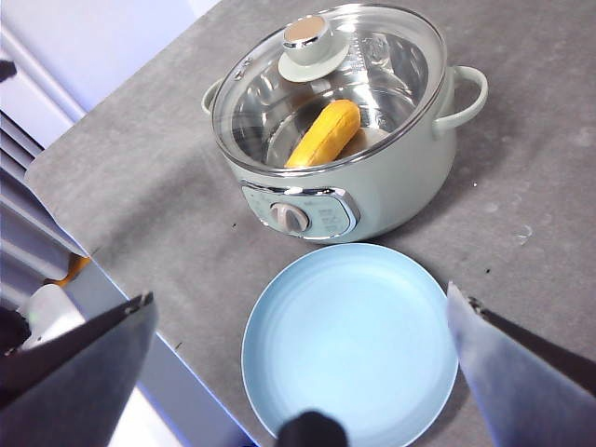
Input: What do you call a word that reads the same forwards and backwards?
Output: A palindrome
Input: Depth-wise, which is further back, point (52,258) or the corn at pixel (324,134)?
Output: point (52,258)
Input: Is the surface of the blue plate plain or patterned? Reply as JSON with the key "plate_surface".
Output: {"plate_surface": "plain"}
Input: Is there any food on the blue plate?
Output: No, it's empty.
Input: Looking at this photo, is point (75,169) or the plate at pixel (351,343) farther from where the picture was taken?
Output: point (75,169)
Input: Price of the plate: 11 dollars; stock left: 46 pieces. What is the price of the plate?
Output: The plate's price is 11 dollars.
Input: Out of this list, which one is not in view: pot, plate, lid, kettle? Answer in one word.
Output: Kettle
